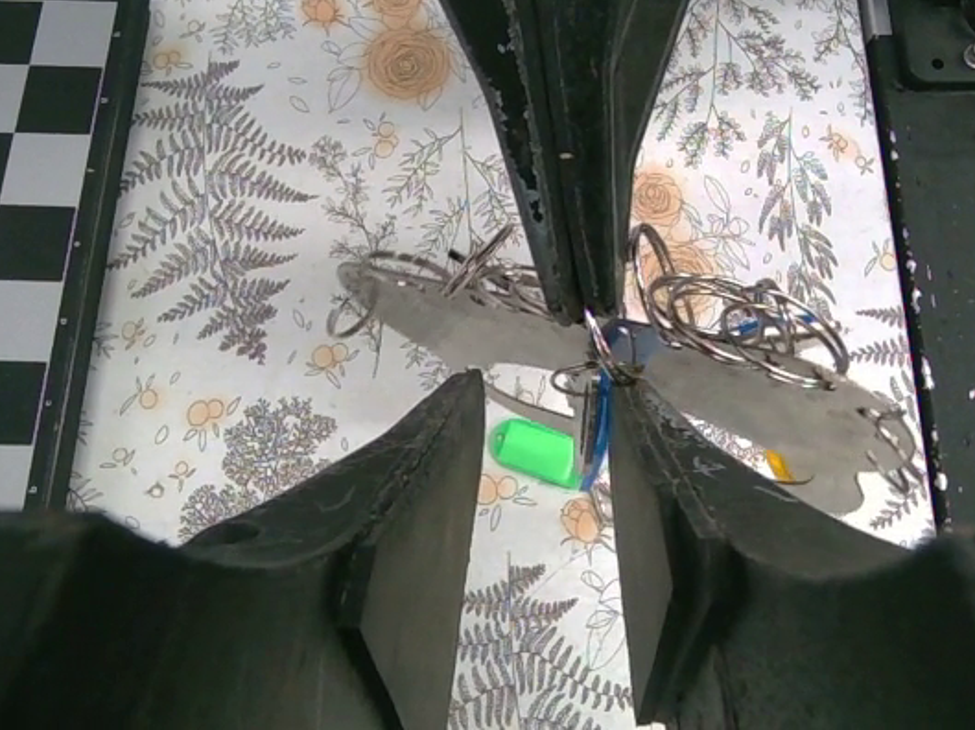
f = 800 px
**Question:** How far does the arm still need to advance before the fingertips are even with the green tag at (531, 448)? (in cm) Return JSON.
**Answer:** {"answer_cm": 9.0}

**Question:** what sideways move puts the gripper in line with the green tag at (531, 448)? (in cm) Return JSON. Use signs: + is right.
**Answer:** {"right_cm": -0.6}

